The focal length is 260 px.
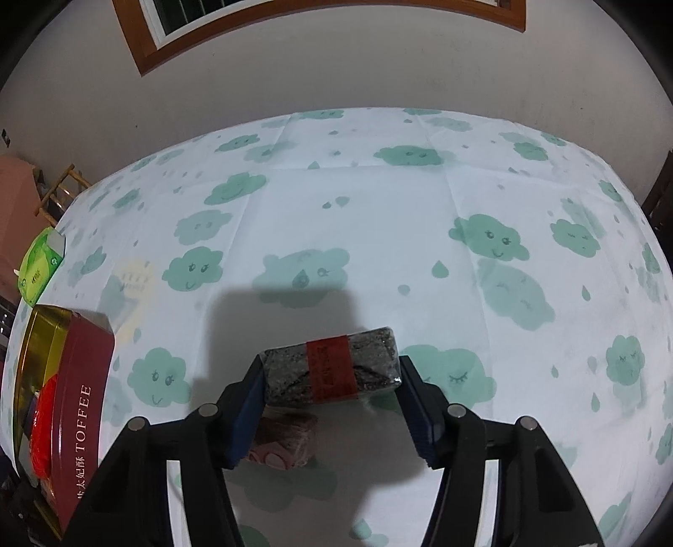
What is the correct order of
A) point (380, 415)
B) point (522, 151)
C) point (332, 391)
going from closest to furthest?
point (332, 391), point (380, 415), point (522, 151)

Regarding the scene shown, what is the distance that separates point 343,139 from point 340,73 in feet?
2.222

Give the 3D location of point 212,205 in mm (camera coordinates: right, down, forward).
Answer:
(-120, -87, 231)

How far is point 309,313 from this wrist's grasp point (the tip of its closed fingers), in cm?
3.9

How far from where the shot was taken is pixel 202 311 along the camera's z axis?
0.170m

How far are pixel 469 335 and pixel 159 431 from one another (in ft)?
0.519

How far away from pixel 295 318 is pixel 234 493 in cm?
11.6

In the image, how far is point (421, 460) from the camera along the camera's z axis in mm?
107

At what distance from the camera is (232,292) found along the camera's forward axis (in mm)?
174

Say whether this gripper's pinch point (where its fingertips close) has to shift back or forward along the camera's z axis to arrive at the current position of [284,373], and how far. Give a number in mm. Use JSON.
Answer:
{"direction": "back", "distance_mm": 28}

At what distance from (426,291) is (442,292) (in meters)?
0.011

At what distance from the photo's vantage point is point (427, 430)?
6.8 cm

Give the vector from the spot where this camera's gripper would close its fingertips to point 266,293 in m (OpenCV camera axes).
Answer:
(-0.045, -0.035, 0.040)

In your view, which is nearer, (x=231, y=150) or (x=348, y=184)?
(x=348, y=184)

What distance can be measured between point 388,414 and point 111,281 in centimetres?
29.4

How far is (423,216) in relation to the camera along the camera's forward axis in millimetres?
184

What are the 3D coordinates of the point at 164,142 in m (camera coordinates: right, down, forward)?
(-0.750, -0.666, 0.834)

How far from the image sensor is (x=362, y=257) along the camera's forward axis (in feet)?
0.567

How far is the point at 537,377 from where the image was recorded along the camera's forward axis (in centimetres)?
11.4

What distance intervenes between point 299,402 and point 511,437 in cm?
8.3

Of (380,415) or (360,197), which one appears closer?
(380,415)

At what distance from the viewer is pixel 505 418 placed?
0.108 meters

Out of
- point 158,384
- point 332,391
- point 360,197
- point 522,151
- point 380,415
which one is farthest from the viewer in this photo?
point 522,151

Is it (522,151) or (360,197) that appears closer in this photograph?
(360,197)

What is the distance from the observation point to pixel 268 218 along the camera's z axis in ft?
0.674

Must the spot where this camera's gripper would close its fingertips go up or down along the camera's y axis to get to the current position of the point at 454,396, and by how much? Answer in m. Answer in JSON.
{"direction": "down", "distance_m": 0.021}

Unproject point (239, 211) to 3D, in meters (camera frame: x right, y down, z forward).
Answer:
(-0.084, -0.073, 0.217)
